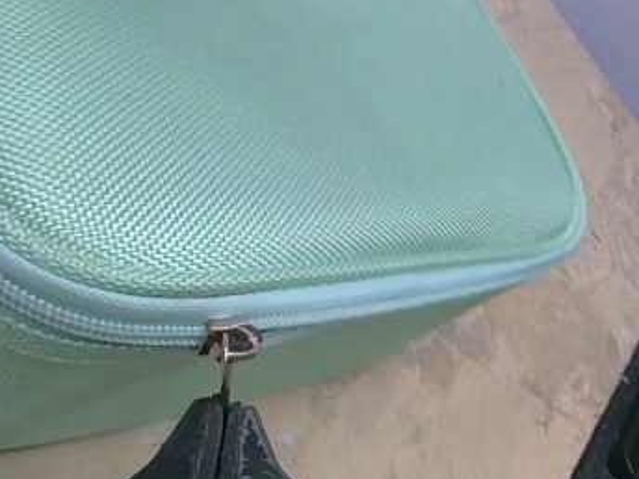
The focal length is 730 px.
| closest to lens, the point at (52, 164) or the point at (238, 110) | The point at (52, 164) |
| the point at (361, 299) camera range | 0.16 metres |
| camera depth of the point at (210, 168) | 0.15 metres |
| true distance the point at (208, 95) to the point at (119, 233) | 0.05 metres |
